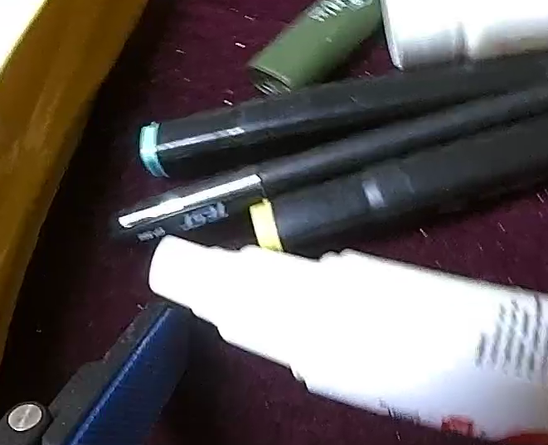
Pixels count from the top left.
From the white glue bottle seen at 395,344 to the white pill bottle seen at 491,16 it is 8.5 cm.
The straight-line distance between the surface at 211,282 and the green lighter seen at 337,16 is 8.7 cm.
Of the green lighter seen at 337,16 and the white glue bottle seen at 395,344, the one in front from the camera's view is the white glue bottle.
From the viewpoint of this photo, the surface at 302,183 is 11.9 cm away.
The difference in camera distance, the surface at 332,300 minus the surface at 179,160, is -3.5 cm.
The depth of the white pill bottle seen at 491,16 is 11.4 cm.
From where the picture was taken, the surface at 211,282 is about 10.9 cm away.
